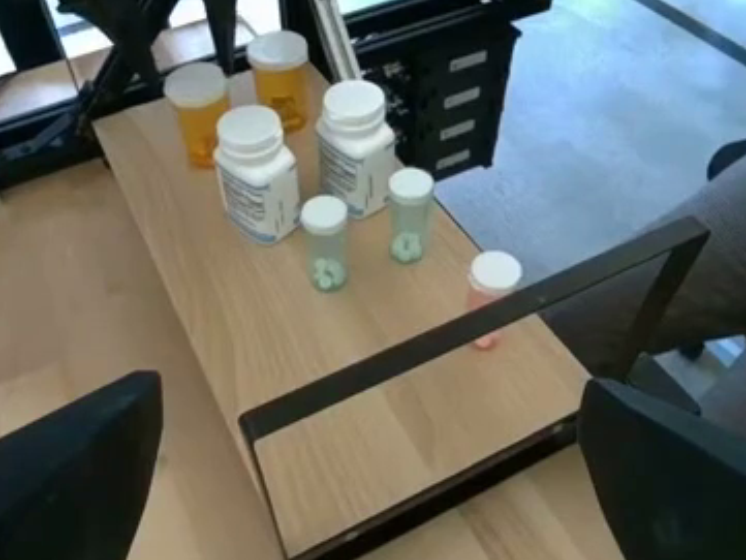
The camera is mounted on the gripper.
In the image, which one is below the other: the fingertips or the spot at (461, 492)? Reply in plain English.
In the image, the spot at (461, 492) is below the fingertips.

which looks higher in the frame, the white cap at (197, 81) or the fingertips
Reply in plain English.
The white cap at (197, 81) is higher in the frame.

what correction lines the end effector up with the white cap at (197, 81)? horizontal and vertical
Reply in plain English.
It needs 4 in to the left and 1 in up.

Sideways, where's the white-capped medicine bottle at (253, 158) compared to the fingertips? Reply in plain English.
I'd say 2 in to the left.

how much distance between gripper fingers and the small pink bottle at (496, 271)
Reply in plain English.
10 in, roughly.

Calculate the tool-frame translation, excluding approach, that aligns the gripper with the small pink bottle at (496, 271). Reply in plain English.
In the gripper's frame, pointing the fingers straight at the small pink bottle at (496, 271) calls for a shift of 3 in to the right and 2 in down.

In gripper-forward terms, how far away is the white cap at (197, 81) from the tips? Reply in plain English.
That'd be 16 in.

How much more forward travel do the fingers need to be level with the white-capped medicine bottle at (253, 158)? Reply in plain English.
12 in from the fingertips.

